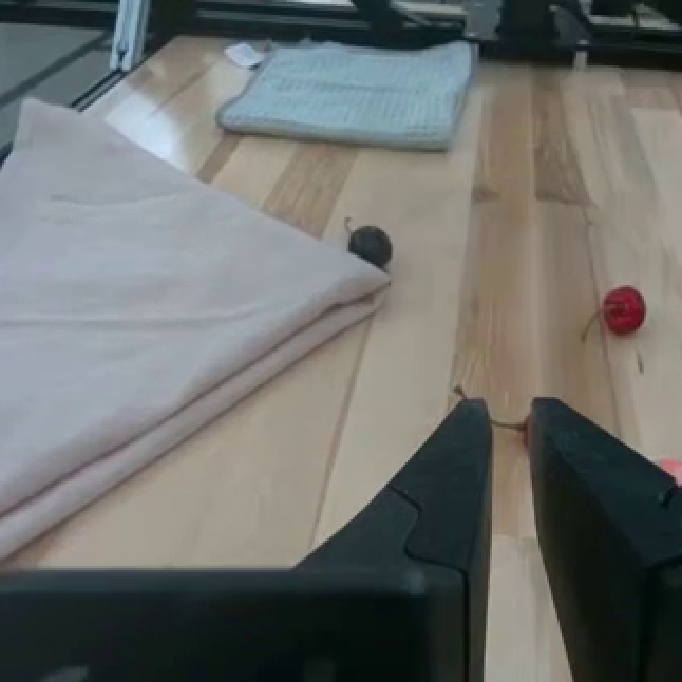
Prompt: With x increasing rightward, is the step dx from the image centre to the beige cloth at pixel <115, 300> positive?
Response: no

Prompt: Which side of centre, right or left, is the only one the part of the beige cloth at pixel <115, 300> is present in?
Response: left

